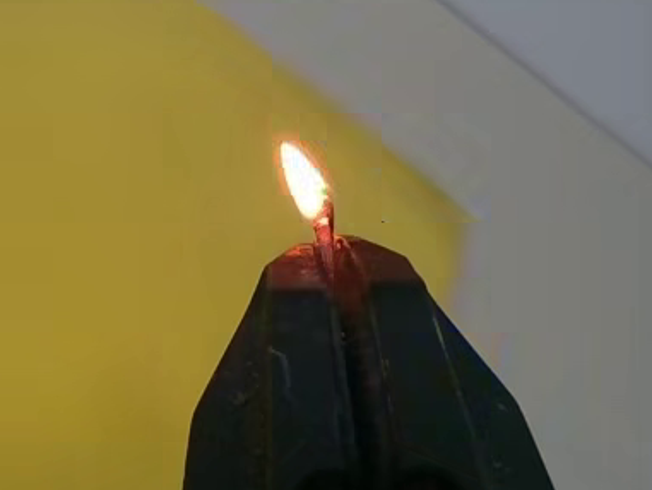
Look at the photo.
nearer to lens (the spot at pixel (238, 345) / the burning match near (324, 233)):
the spot at pixel (238, 345)
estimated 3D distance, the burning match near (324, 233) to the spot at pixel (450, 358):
3.3 cm
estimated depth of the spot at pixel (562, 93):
57.2 cm
